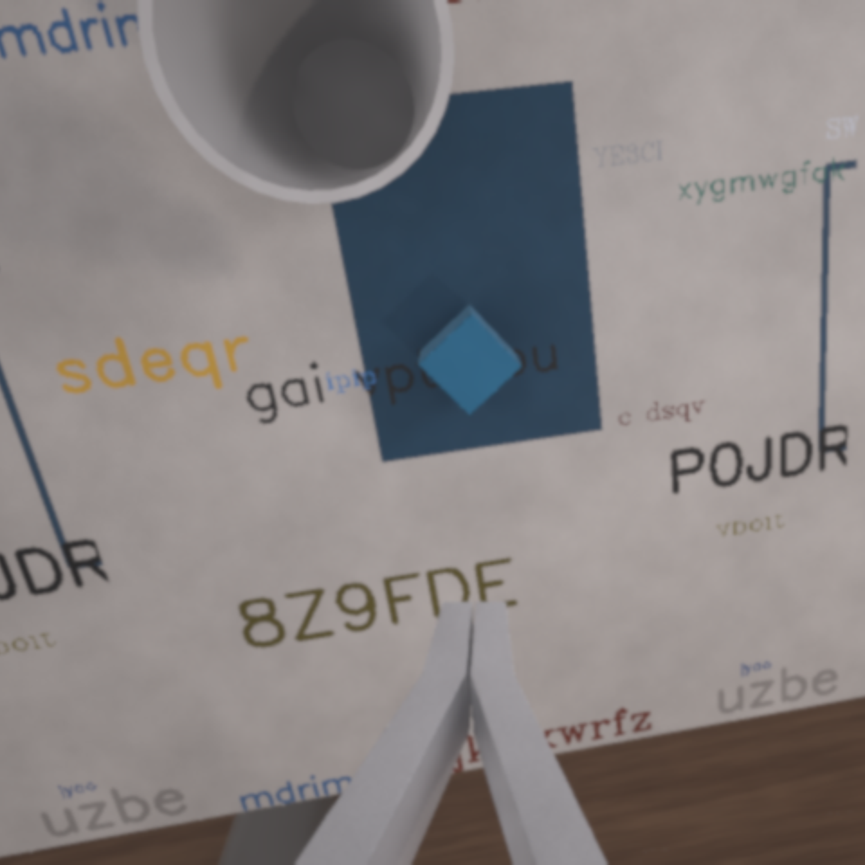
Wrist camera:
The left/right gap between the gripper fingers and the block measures 1.0 centimeters to the left.
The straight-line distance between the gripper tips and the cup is 20.5 centimeters.
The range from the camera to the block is 25.7 centimeters.
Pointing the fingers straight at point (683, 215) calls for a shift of 7.6 centimeters to the right and 4.5 centimeters up.
